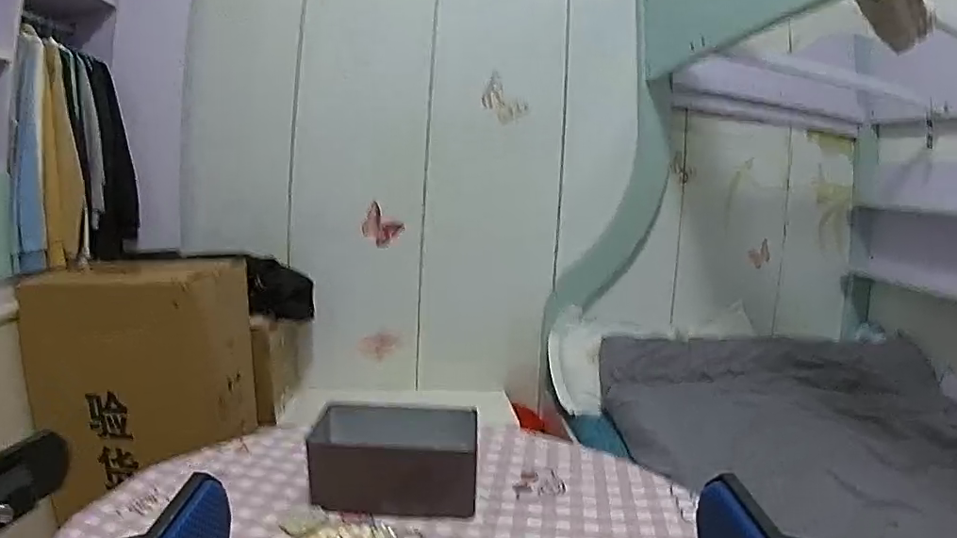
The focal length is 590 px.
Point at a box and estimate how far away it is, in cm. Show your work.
Location: (394, 473)
Edge pixels: (306, 458), (477, 462)
Size in pixels = √((477 - 306)² + (462 - 458)²) = 171 px
True size ≈ 14.0 cm
Depth = focal length × true size / size in pixels = 590 × 14.0 / 171 = 48.3 cm
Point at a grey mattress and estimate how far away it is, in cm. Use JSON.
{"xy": [840, 415], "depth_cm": 113.7}
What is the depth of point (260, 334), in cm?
136.4
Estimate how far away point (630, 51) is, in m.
1.597
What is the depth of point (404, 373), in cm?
174.9
